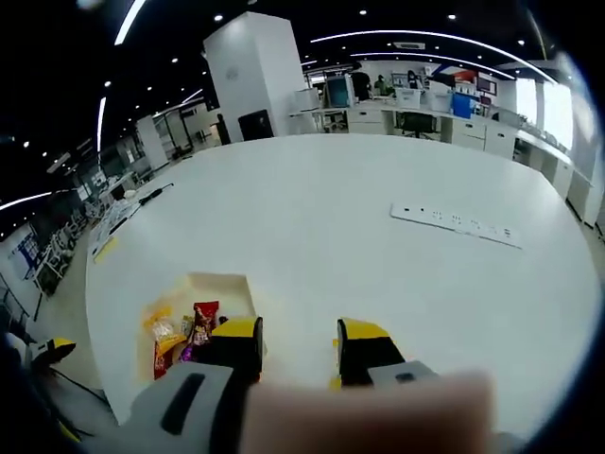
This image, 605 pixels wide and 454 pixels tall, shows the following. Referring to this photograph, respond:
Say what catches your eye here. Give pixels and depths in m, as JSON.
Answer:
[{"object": "tray", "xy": [219, 286], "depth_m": 0.259}, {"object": "white power strip", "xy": [455, 224], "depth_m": 0.277}, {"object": "round white table", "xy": [312, 208], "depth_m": 0.398}]

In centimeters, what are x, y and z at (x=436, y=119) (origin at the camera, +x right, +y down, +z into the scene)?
(195.1, -160.4, 203.9)

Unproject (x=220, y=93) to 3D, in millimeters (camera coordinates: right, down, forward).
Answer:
(-1255, -2174, 2407)

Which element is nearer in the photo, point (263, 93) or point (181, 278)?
point (181, 278)

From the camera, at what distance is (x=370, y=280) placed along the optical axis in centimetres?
24.4

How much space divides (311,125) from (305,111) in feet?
2.962

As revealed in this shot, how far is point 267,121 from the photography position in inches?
93.20

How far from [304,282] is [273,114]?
268.8cm

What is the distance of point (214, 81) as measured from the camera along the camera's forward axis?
2294 millimetres

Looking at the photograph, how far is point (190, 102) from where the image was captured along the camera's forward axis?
15.692 feet

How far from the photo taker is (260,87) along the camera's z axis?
212.2cm

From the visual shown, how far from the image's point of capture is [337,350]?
0.182 m

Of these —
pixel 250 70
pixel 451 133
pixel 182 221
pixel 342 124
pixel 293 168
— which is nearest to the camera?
pixel 182 221

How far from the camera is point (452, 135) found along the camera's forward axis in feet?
4.575

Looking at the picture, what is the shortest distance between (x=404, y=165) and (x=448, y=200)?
19.6 centimetres

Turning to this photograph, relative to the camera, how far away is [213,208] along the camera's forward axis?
49.8cm

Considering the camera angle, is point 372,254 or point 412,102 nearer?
point 372,254

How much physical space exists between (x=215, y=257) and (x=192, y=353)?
192mm
